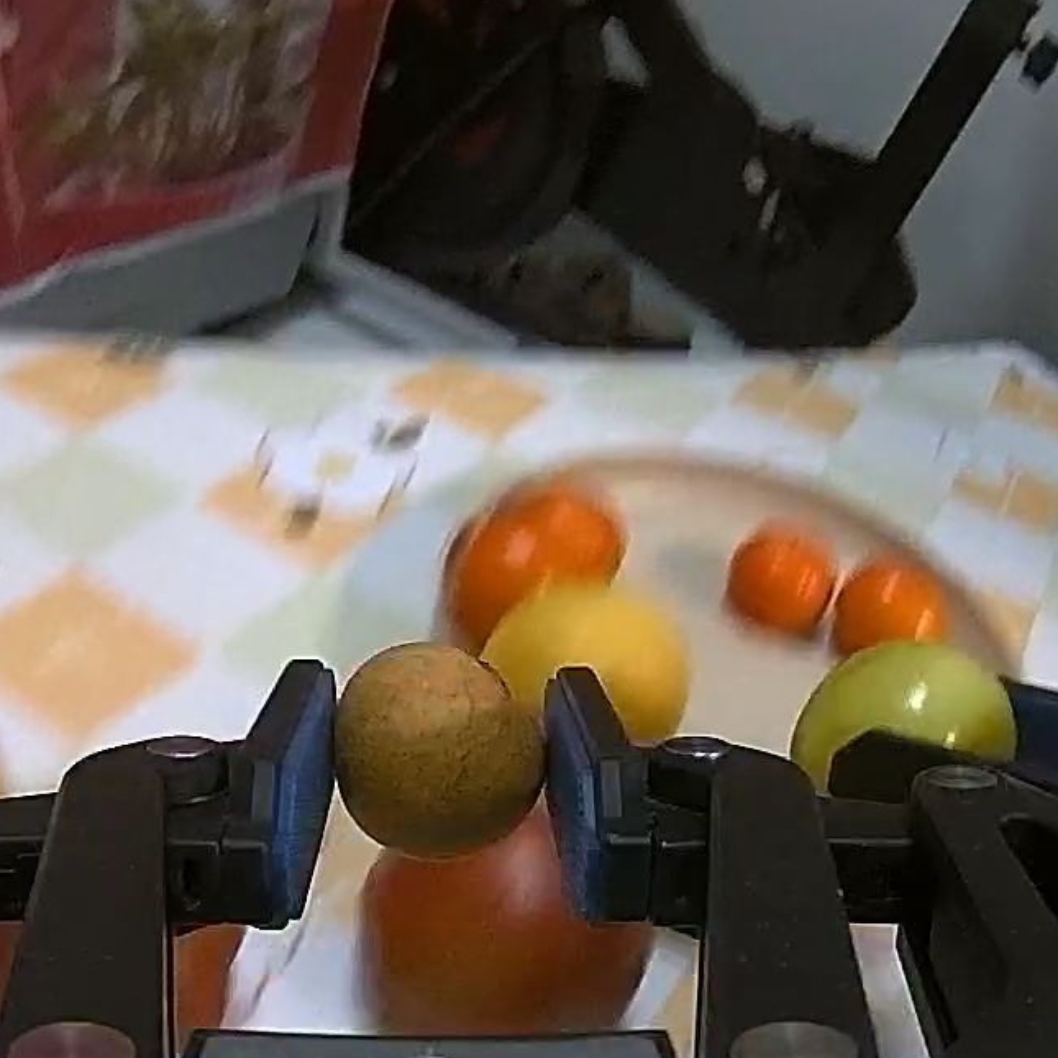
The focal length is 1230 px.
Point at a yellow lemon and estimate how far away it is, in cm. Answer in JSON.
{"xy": [624, 638], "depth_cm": 31.6}
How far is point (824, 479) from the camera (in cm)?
50.5
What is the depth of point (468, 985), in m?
0.237
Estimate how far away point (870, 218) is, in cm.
122.4
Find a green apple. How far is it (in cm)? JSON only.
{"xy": [916, 689], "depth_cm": 22.1}
